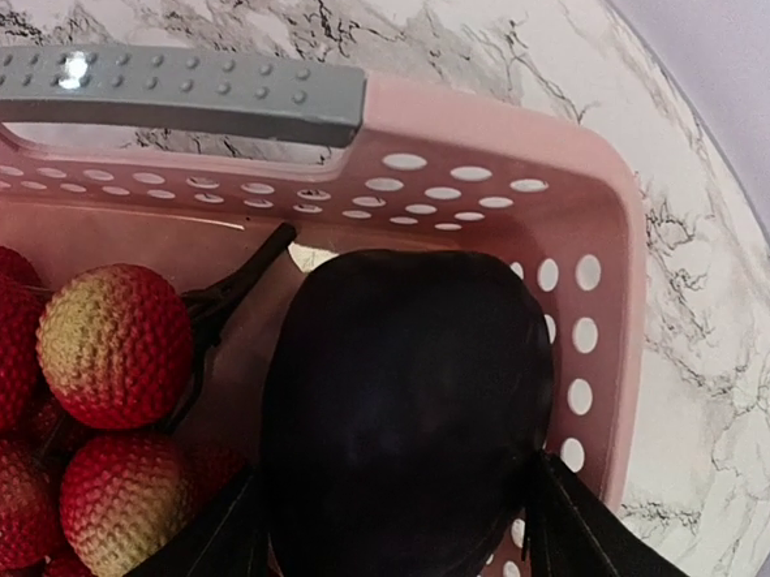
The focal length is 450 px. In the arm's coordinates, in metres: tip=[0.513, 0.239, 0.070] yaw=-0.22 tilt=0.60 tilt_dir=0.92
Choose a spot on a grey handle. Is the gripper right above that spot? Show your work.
Grey handle: pixel (110, 85)
Where the gripper would land: (393, 488)
Offset right in the picture ~ -0.055 m
Offset up in the picture ~ 0.078 m
Picture right, in the arm's axes = (cos(yaw), sin(yaw)) = (cos(-0.22), sin(-0.22)) = (0.976, -0.218)
Picture up, in the arm's axes = (-sin(yaw), cos(yaw)) = (0.218, 0.976)
Move = offset right * picture right + offset up * picture up = -0.055 * (0.976, -0.218) + 0.078 * (0.218, 0.976) = (-0.037, 0.088) m
Target = tip + move = (0.513, 0.239) + (-0.037, 0.088) = (0.476, 0.327) m
Length of the move = sqrt((-0.037)**2 + 0.088**2) = 0.095 m
Lined up (within 0.02 m)? 0.095 >= 0.02, so no
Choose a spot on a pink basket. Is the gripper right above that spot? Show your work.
Pink basket: pixel (443, 167)
Where the gripper would land: (393, 488)
Offset right in the picture ~ 0.008 m
Offset up in the picture ~ 0.069 m
Picture right, in the arm's axes = (cos(yaw), sin(yaw)) = (cos(-0.22), sin(-0.22)) = (0.976, -0.218)
Picture up, in the arm's axes = (-sin(yaw), cos(yaw)) = (0.218, 0.976)
Move = offset right * picture right + offset up * picture up = 0.008 * (0.976, -0.218) + 0.069 * (0.218, 0.976) = (0.023, 0.066) m
Target = tip + move = (0.513, 0.239) + (0.023, 0.066) = (0.536, 0.305) m
Length of the move = sqrt(0.023**2 + 0.066**2) = 0.070 m
Lined up (within 0.02 m)? 0.070 >= 0.02, so no
